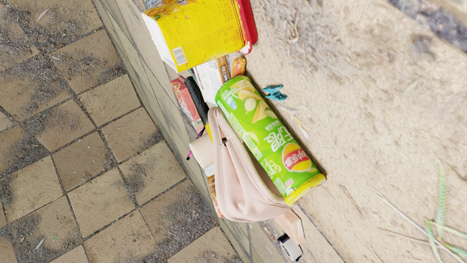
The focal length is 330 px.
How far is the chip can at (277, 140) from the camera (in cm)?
53.7
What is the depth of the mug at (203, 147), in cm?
90.1
